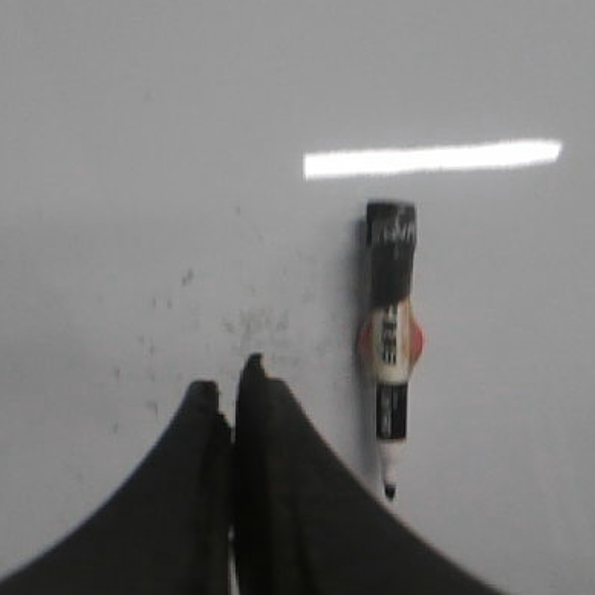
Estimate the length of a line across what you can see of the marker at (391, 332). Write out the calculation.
Physical size ≈ 13.6 cm
Edges: (391, 202), (391, 499)
Size in pixels = 499 - 202 = 297 px
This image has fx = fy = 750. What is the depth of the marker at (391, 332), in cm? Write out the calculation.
Distance = focal length · physical size / size in pixels = 750 · 13.6 / 297 = 34.3 cm
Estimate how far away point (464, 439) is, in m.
0.363
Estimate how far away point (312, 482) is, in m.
0.089
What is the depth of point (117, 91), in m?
0.347
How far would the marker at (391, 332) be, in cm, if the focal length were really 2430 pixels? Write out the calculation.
Distance = focal length · physical size / size in pixels = 2430 · 13.6 / 297 = 111.3 cm
